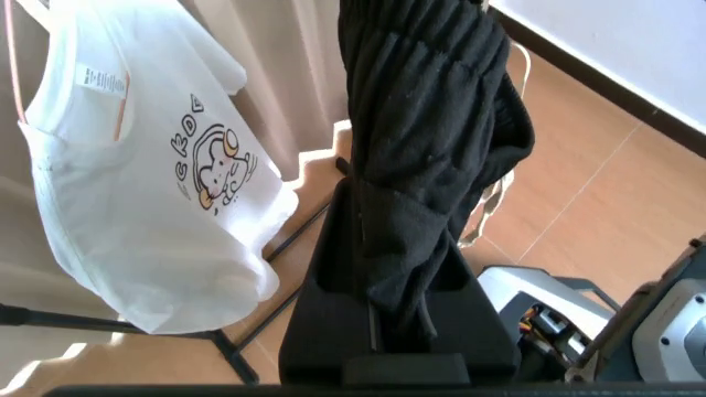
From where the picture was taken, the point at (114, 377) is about 1.217 m away.
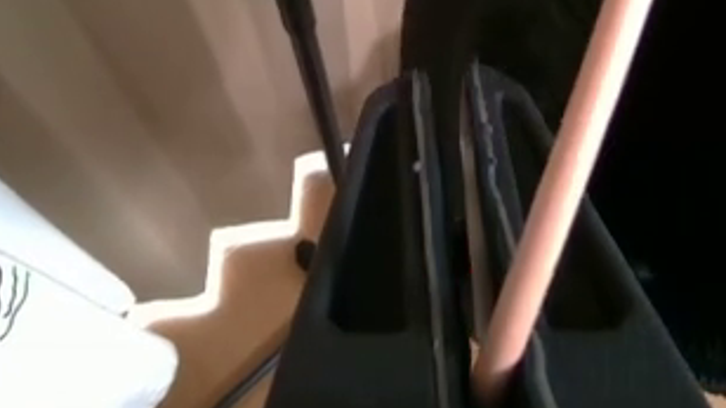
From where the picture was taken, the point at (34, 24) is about 0.777 m away.
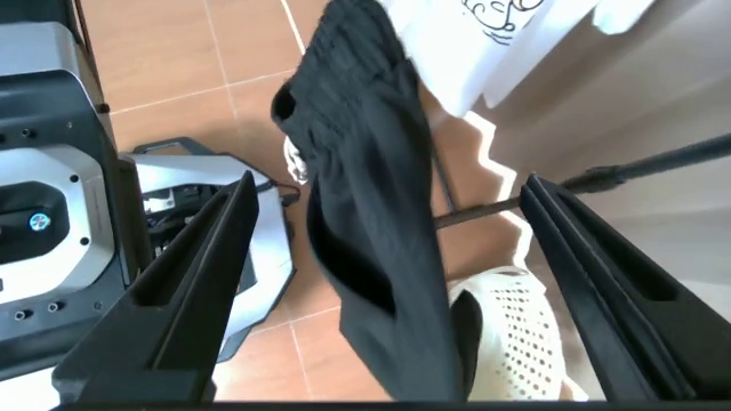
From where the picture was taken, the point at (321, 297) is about 1.241 m away.
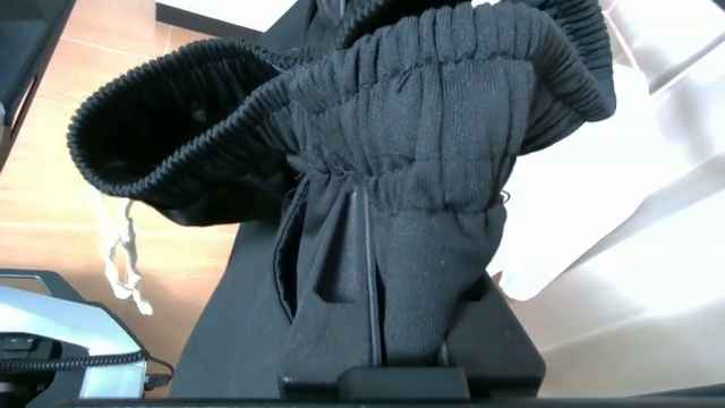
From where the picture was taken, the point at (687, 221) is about 0.538 m away.
